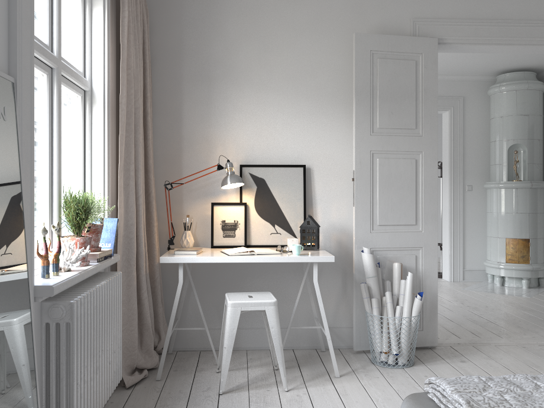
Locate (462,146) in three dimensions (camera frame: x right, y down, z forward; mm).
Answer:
(2583, -782, 7136)

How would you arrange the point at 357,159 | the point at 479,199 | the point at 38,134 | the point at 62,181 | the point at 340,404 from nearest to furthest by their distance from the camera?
the point at 38,134 → the point at 62,181 → the point at 340,404 → the point at 357,159 → the point at 479,199

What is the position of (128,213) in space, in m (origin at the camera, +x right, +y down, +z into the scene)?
(-0.86, 0.06, 3.14)

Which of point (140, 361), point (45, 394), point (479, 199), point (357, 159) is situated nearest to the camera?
point (45, 394)

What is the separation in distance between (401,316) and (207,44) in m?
2.42

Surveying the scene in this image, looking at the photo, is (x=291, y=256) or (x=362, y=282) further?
(x=362, y=282)

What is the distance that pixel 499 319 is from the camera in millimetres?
4948

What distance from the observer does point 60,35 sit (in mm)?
2456

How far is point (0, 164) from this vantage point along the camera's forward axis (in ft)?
5.27

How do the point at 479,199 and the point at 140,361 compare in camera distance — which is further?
the point at 479,199

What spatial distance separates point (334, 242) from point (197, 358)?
1.32 metres

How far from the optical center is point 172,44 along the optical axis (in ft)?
12.8

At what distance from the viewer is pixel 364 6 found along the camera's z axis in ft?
13.1

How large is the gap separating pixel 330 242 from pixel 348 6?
1.80 metres

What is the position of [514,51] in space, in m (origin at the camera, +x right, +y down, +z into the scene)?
(1.94, -1.22, 4.21)

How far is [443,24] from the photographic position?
401cm

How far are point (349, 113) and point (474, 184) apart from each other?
3.87m

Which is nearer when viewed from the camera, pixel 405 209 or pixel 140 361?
pixel 140 361

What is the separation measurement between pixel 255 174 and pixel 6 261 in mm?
2428

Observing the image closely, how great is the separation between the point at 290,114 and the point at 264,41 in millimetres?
583

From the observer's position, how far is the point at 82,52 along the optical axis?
9.52 feet

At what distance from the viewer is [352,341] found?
401 cm

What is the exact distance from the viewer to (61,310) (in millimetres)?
2051
